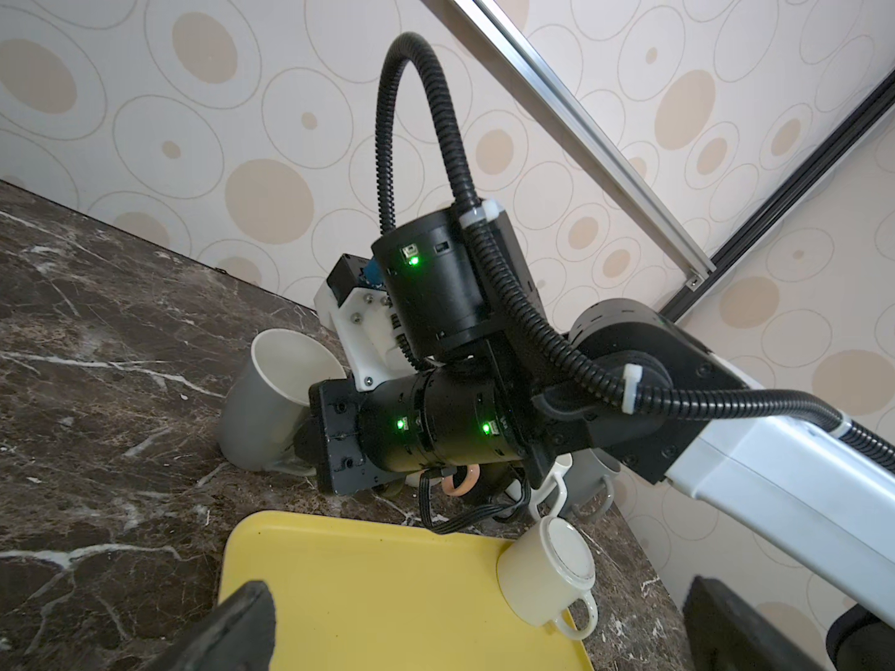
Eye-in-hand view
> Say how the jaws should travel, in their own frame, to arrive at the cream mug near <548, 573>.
right by 7.5 cm, down by 28.1 cm, forward by 23.7 cm
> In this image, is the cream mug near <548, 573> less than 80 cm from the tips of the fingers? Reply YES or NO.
YES
